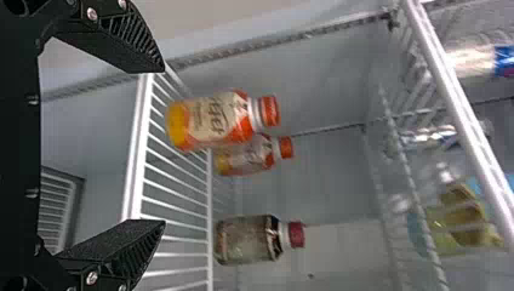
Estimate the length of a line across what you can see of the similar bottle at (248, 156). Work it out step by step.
True size ≈ 12.7 cm
Edge pixels: (217, 168), (291, 141)
Apparent size = √((291 - 217)² + (168 - 141)²) = 79 px
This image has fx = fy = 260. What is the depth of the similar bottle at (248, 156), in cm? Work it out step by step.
Depth = focal length × true size / apparent size = 260 × 12.7 / 79 = 41.8 cm
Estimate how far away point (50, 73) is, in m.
0.34
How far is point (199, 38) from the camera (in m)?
0.31
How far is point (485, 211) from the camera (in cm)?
20.9
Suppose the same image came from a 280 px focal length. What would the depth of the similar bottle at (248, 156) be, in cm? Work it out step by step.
Depth = focal length × true size / apparent size = 280 × 12.7 / 79 = 45.0 cm
